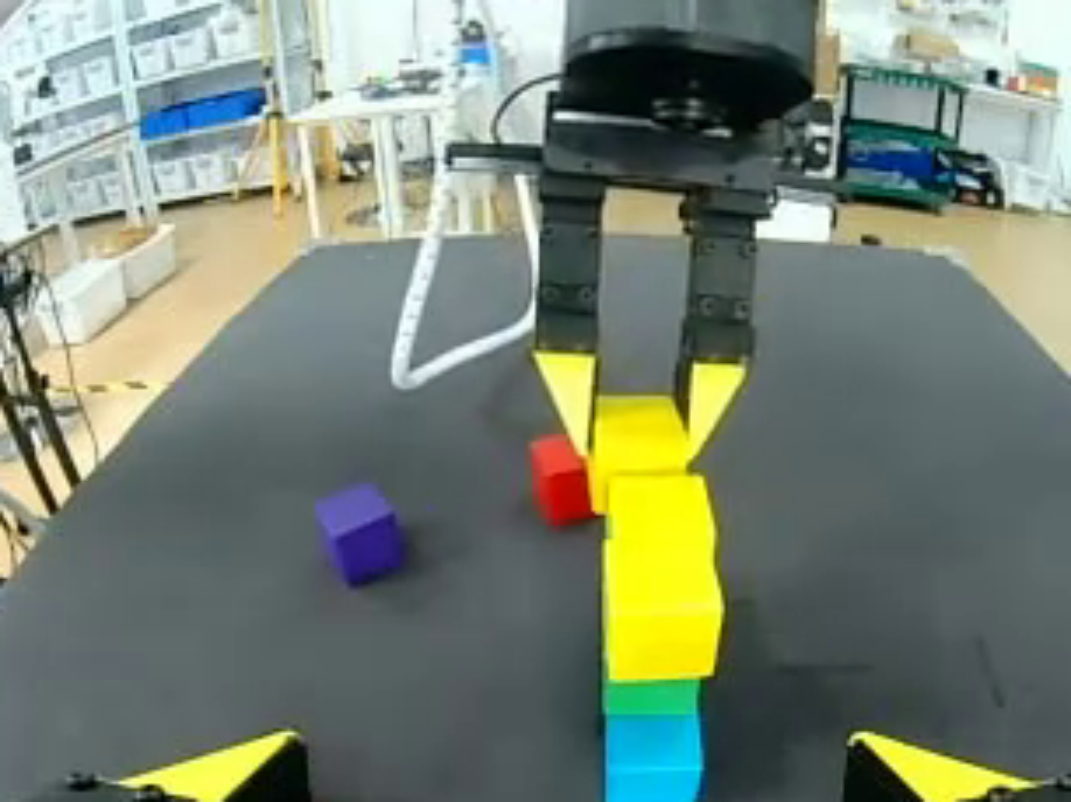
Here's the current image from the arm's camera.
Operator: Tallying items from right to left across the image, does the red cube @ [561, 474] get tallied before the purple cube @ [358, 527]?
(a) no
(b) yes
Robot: b
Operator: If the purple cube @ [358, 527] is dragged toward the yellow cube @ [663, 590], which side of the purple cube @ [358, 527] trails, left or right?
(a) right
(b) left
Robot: b
